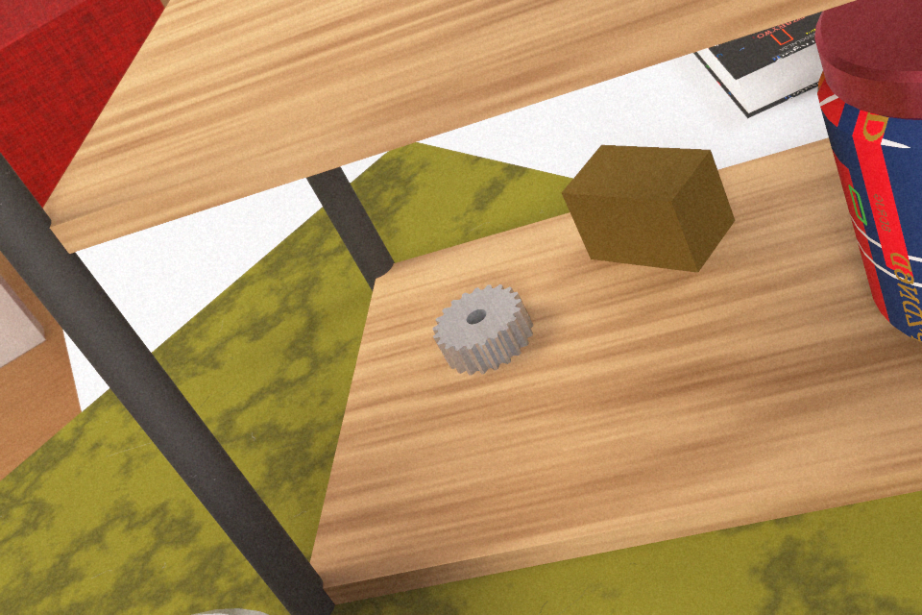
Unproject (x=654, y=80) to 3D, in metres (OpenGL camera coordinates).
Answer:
(0.092, 0.108, -0.579)

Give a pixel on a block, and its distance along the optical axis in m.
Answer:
(650, 206), 0.432 m

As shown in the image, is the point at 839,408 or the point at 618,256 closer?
the point at 839,408

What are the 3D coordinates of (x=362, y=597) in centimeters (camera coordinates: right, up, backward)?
(-3.2, -9.5, -40.0)

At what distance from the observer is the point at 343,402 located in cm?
48.6

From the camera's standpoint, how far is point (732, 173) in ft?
1.58

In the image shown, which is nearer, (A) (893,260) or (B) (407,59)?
(B) (407,59)

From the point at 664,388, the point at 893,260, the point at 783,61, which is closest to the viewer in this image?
the point at 893,260

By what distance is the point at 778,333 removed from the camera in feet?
1.32

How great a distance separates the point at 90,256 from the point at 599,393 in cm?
37.5

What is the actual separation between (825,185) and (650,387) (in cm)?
11.0

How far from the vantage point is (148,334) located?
1.940 ft

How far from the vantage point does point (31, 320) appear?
106.04 inches

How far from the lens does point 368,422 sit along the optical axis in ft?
1.49

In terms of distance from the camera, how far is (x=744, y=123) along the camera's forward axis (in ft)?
1.71

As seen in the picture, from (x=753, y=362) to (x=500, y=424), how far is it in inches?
3.49

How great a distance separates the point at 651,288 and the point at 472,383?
0.244 feet

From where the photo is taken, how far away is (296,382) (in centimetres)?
51.0
